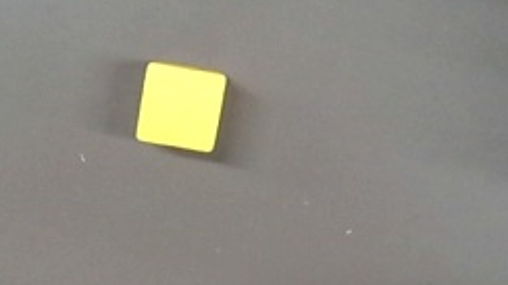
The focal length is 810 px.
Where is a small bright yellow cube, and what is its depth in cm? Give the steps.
Location: (182, 94)
Opposite edges: (174, 145), (187, 67)
Apparent size = sqrt((187 - 174)^2 + (145 - 67)^2) = 79 px
Physical size ≈ 4.9 cm
Depth = focal length * physical size / apparent size = 810 * 4.9 / 79 = 50.2 cm
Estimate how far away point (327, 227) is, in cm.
56.5
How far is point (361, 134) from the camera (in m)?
0.55
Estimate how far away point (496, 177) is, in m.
0.55
